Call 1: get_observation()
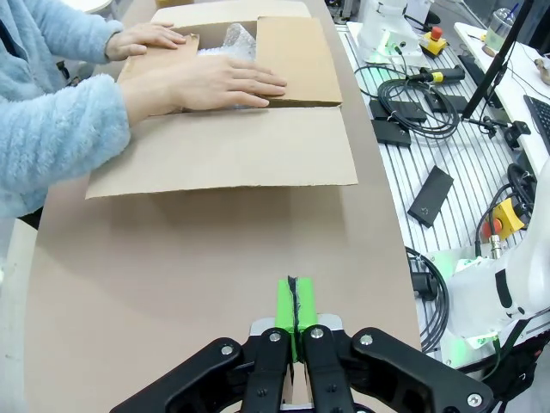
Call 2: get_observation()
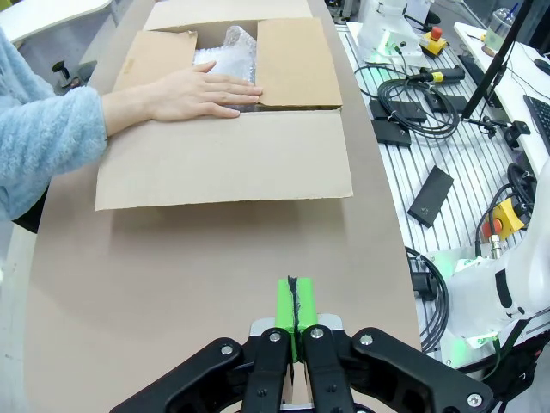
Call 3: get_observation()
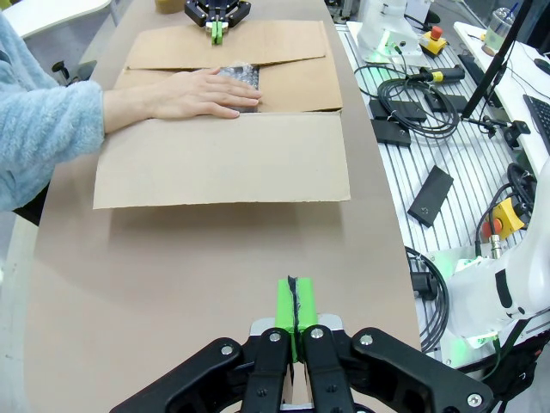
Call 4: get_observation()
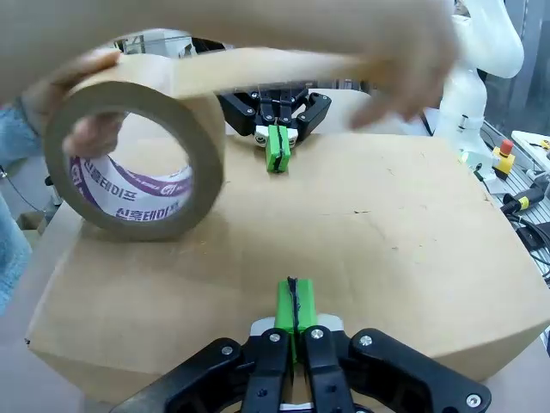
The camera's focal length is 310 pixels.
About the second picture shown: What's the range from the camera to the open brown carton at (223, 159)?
The scene depth at the open brown carton at (223, 159) is 14.7 inches.

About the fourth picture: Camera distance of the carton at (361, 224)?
From where the picture was taken, the carton at (361, 224) is about 8.6 inches away.

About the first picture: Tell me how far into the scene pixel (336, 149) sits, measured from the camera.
The z-distance from the camera to pixel (336, 149) is 15.0 inches.

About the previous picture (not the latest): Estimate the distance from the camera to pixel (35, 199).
Measured from the camera, pixel (35, 199) is 22.5 inches away.

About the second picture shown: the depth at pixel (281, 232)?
The range from the camera to pixel (281, 232) is 17.2 inches.

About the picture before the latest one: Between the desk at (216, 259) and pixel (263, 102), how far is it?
Measured in 3D, the distance from pixel (263, 102) to the desk at (216, 259) is 9.1 inches.

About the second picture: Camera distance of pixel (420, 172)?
From the lens, pixel (420, 172) is about 26.3 inches away.

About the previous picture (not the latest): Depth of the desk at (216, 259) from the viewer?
Seen from the camera, the desk at (216, 259) lies at a depth of 16.5 inches.

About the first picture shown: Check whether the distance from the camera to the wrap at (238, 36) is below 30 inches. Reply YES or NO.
YES

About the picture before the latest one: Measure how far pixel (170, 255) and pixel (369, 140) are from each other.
Taking depth into account, pixel (170, 255) and pixel (369, 140) are 14.7 inches apart.

